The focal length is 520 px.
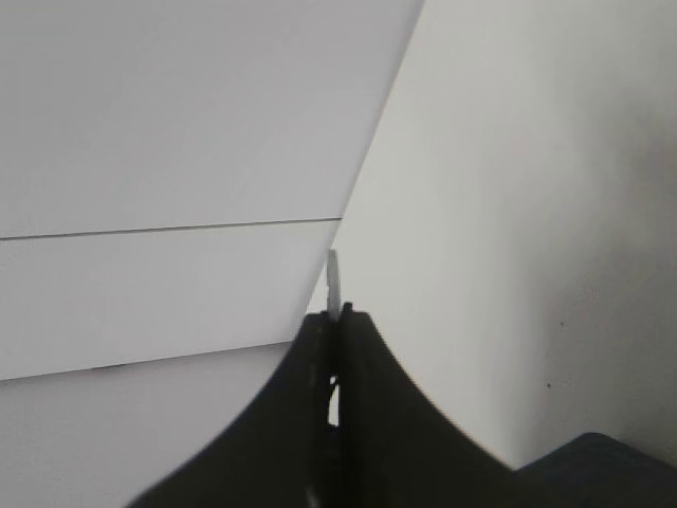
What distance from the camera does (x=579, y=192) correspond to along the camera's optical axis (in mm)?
190

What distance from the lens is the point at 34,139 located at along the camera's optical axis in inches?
12.51

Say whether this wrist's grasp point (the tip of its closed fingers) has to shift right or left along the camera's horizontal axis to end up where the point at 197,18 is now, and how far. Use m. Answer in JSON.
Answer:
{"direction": "left", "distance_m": 0.075}

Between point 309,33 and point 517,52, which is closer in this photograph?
point 517,52

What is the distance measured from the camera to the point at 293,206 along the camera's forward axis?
1.489 feet

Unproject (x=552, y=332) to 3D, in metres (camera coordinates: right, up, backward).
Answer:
(0.087, -0.040, -0.214)

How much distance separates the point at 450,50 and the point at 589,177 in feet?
0.37

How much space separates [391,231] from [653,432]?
21.2cm

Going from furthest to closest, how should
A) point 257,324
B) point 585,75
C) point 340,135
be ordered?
1. point 257,324
2. point 340,135
3. point 585,75

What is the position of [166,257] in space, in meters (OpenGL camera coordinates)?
(-0.158, -0.021, -0.472)

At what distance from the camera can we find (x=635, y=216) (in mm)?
168

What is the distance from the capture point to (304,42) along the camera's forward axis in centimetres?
30.8

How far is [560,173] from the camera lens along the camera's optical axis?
0.20 metres

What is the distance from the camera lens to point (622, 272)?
0.577 feet

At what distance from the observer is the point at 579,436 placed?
20.3 cm

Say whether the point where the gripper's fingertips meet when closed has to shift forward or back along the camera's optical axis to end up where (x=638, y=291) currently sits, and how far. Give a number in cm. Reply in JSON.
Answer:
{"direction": "forward", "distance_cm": 5.0}

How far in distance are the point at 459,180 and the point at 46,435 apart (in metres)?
0.61

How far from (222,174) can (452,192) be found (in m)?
0.19

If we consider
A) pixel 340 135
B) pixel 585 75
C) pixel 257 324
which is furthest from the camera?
pixel 257 324

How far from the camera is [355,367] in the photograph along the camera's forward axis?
0.299 feet

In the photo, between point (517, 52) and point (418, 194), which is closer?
point (517, 52)

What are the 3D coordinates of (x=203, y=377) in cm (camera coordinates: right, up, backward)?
(-19.3, -20.0, -73.2)

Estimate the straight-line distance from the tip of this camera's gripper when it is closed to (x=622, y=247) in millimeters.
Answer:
111

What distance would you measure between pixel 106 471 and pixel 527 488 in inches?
27.55

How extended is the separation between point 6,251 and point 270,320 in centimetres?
32.3

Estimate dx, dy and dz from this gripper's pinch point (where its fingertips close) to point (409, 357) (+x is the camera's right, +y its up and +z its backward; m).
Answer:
(0.048, -0.057, -0.231)
